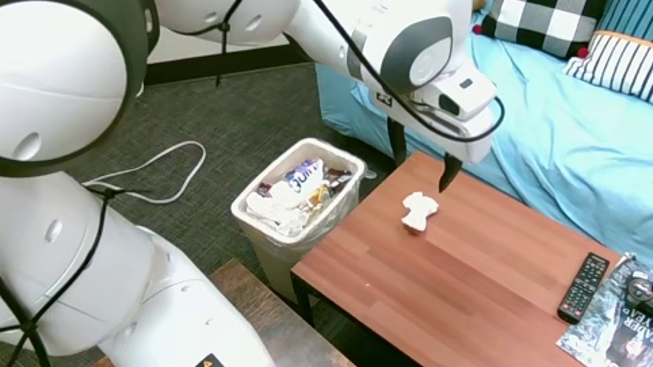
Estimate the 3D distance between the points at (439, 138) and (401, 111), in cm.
7.2
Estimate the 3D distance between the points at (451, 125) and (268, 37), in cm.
36.1
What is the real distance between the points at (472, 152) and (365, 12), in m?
0.237
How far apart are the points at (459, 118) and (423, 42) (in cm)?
14.6
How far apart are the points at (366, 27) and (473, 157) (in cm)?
23.9
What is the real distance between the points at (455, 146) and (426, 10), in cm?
21.2
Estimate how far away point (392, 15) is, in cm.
55.8
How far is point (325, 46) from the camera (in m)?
0.600
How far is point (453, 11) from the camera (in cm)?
59.9
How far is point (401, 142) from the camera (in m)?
0.826
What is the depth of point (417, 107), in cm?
73.9
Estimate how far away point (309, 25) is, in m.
0.594
